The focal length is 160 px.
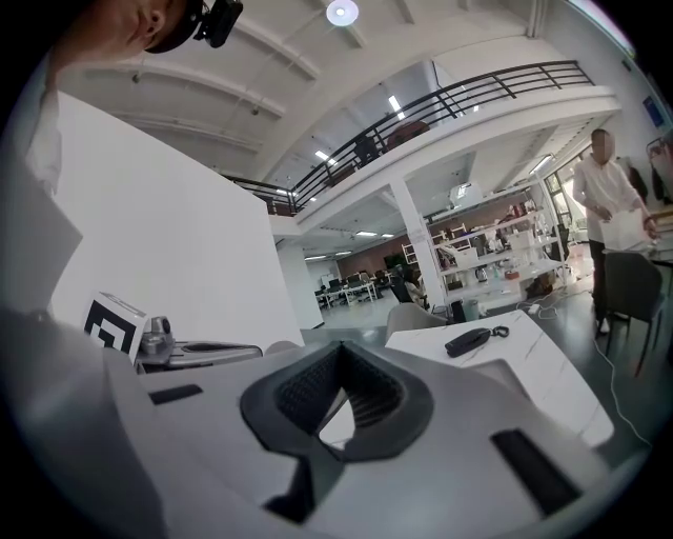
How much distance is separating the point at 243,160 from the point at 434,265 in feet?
22.123

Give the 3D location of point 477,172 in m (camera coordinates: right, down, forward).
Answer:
(2.899, -1.985, 2.471)

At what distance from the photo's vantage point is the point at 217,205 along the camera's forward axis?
1010mm

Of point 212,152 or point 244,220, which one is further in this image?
point 212,152

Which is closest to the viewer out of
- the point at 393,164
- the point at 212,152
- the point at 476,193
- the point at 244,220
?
the point at 244,220

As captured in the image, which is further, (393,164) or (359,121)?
(359,121)

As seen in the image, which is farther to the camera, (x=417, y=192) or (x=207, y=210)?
(x=417, y=192)

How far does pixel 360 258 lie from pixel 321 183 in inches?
131.30

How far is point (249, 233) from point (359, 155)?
9.548 feet

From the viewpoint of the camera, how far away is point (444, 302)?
7.078 ft

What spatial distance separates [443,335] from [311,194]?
420.2 centimetres

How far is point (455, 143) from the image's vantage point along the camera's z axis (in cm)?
167.4

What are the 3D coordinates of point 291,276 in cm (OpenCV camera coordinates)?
(-146.9, 32.7, 453.7)

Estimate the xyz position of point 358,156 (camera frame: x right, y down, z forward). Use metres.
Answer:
(0.340, -2.283, 2.946)

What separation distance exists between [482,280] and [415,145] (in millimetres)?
2407

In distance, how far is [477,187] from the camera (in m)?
1.693

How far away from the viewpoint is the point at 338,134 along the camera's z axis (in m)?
4.819

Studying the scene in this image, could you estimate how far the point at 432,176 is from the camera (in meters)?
2.852

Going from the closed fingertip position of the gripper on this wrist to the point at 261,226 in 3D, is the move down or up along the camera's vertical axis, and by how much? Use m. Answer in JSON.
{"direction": "up", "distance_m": 0.397}

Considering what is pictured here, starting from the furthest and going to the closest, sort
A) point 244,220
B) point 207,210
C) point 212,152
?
point 212,152 > point 244,220 > point 207,210

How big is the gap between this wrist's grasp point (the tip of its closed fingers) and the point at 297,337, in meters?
1.351

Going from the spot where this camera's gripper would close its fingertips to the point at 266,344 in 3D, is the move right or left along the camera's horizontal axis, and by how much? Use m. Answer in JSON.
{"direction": "left", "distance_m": 0.552}

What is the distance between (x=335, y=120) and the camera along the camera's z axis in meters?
4.214

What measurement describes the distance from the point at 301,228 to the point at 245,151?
396.0cm

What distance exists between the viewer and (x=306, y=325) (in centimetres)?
442.6

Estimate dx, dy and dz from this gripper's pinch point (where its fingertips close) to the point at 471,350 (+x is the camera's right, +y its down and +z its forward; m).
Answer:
(0.503, 0.272, 0.358)

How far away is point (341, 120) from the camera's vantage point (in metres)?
4.242
